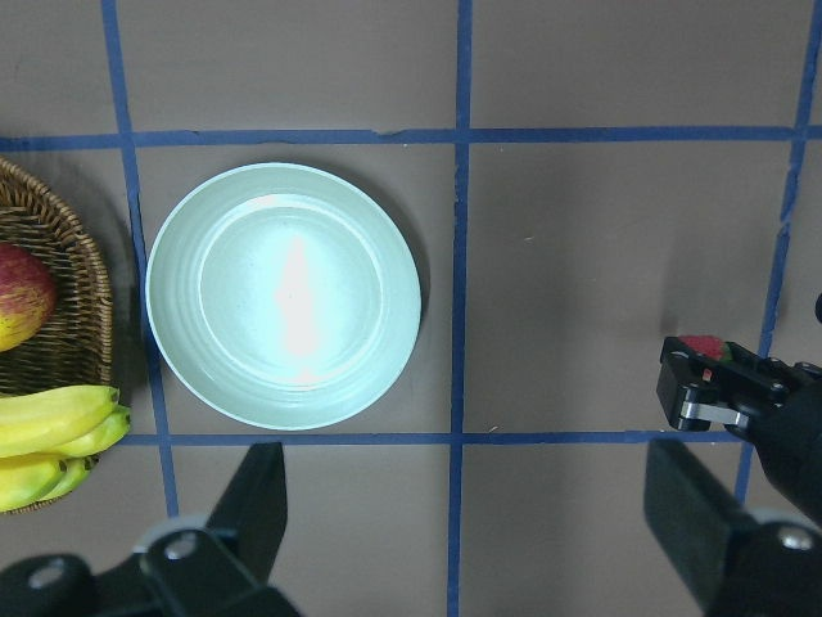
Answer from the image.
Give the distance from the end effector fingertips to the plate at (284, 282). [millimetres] 315 millimetres
